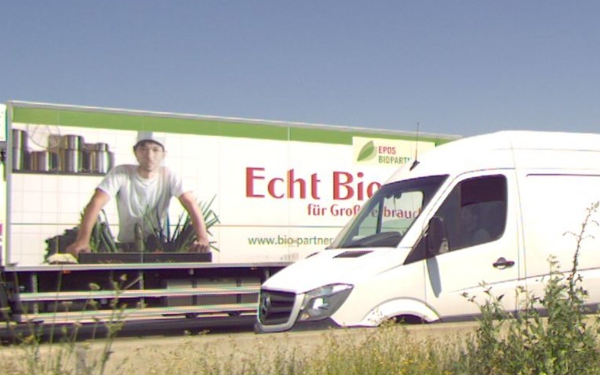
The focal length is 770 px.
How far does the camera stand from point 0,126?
13.2 metres

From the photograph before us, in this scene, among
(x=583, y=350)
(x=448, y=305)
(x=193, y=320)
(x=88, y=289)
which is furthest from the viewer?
(x=193, y=320)

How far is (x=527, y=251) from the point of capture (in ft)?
24.6

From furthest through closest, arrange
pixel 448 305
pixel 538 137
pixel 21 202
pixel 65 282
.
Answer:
pixel 21 202, pixel 538 137, pixel 448 305, pixel 65 282

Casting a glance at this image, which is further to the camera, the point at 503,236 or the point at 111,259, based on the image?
the point at 111,259

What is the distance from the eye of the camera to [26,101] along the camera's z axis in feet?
43.8

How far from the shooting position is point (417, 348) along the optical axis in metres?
3.25

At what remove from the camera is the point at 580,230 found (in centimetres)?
774

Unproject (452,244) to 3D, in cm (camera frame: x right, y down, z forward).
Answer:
(149, 53, 729)

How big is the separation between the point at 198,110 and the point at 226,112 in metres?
0.48

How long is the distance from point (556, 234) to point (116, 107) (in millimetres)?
8150

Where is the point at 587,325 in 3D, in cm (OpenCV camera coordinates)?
(147, 68, 372)

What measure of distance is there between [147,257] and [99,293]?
1101 centimetres

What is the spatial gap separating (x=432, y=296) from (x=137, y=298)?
7894 millimetres

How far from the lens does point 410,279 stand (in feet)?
23.5

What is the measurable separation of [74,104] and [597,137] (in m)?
8.49

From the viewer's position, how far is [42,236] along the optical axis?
44.1 feet

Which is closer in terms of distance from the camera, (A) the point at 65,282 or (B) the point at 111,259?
(A) the point at 65,282

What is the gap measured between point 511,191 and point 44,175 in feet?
28.0

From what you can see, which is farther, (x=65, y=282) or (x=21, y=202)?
(x=21, y=202)

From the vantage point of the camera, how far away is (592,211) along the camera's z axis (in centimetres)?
781

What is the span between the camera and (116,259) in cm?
1319

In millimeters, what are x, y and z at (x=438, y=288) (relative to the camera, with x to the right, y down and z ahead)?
(1315, 921, 7104)
